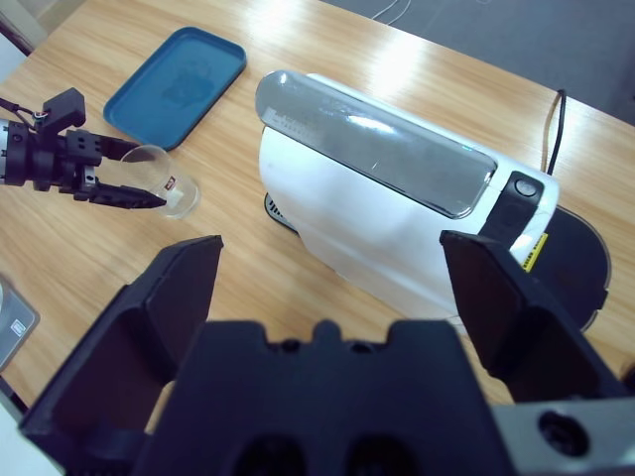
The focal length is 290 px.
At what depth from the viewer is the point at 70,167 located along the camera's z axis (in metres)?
0.313

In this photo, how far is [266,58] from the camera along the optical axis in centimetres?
51.0

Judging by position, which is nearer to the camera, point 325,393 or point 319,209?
point 325,393

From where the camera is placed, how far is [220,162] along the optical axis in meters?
0.460

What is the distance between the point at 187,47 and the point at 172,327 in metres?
0.632

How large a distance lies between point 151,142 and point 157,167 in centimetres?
12.9

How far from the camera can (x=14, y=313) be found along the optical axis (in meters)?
0.414

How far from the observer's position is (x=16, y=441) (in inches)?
14.47

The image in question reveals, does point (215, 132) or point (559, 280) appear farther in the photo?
point (215, 132)

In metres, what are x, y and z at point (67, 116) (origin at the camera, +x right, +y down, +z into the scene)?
(-0.260, -0.136, 0.290)

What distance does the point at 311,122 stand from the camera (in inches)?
7.98

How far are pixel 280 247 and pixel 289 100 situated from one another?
232mm

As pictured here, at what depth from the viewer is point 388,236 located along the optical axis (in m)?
0.206

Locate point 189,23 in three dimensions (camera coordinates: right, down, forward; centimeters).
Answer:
(-26.1, -43.5, 55.2)

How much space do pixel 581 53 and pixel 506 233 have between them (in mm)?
1889

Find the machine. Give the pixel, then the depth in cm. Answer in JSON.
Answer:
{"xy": [367, 198], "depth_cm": 19.7}

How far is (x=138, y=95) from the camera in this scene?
0.508m
